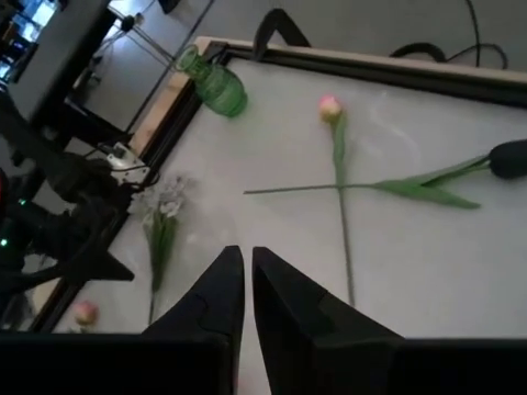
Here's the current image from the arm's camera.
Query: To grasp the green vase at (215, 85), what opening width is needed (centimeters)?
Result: 6.7 centimeters.
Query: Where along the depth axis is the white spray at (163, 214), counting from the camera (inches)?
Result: 26.0 inches.
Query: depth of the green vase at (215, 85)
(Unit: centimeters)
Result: 58.7 centimeters.
